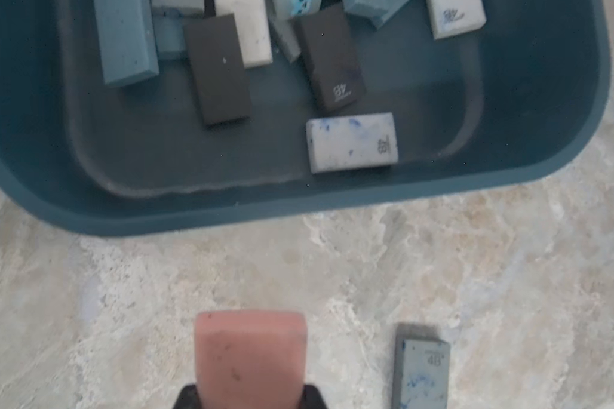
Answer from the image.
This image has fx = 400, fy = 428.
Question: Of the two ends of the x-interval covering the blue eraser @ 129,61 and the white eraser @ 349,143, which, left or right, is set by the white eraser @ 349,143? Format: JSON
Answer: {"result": "right"}

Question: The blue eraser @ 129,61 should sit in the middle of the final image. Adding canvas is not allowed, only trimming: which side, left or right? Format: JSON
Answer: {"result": "right"}

